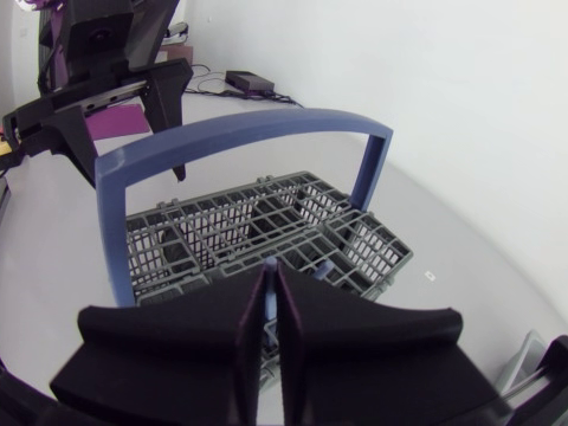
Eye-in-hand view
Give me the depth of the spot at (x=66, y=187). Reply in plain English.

The scene depth at the spot at (x=66, y=187) is 35.2 cm.

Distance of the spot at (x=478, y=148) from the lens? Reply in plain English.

The camera sees the spot at (x=478, y=148) at a depth of 48.4 cm.

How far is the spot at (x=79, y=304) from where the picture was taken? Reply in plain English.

The spot at (x=79, y=304) sits 21.9 cm from the camera.

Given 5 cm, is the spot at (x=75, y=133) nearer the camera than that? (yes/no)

No

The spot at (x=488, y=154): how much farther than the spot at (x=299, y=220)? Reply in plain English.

Along the optical axis, the spot at (x=488, y=154) is offset behind the spot at (x=299, y=220) by 24.4 cm.

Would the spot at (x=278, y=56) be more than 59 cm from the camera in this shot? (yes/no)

Yes

